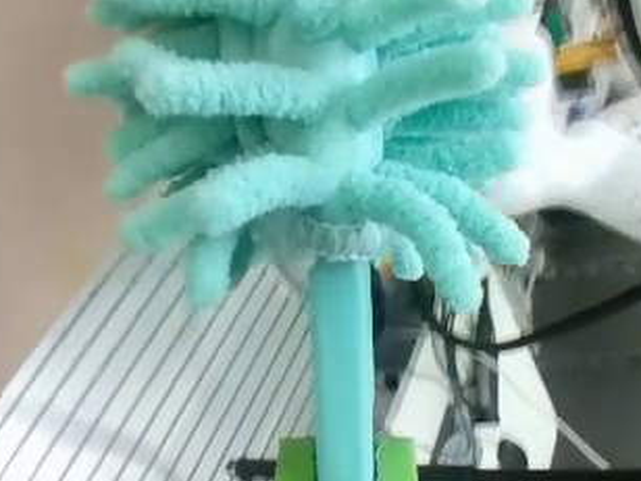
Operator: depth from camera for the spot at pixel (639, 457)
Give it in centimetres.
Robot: about 278.6 cm
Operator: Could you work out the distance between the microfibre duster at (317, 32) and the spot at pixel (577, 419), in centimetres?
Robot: about 328.3 cm
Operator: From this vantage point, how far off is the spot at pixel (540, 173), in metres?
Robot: about 0.801 m
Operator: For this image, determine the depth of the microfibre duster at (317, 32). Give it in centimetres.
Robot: about 10.1 cm
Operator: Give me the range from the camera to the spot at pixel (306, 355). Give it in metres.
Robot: about 1.068 m
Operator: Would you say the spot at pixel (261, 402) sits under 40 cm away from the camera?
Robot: no
